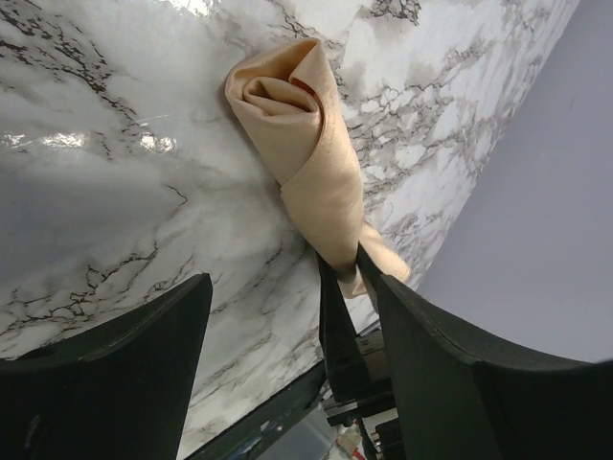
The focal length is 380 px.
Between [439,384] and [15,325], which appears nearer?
[439,384]

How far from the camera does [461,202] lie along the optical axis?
28.12 inches

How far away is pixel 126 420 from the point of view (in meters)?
0.082

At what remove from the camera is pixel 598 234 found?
2.203ft

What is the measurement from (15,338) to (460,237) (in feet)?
2.571

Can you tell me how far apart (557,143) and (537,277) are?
0.257 m

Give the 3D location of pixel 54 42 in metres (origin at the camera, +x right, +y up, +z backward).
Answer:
(-0.069, 0.052, -0.101)

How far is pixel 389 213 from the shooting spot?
1.323 feet

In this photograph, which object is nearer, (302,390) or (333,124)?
(333,124)

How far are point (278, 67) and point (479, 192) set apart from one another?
2.303ft

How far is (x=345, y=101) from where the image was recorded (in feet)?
0.744

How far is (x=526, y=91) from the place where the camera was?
0.656 m

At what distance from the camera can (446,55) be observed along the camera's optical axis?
1.011 feet

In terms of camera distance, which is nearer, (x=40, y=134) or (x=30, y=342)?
(x=40, y=134)

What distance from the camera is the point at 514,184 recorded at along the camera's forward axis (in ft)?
2.391

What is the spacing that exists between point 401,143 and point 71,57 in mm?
273

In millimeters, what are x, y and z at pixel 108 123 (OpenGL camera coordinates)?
(-67, 37, -123)
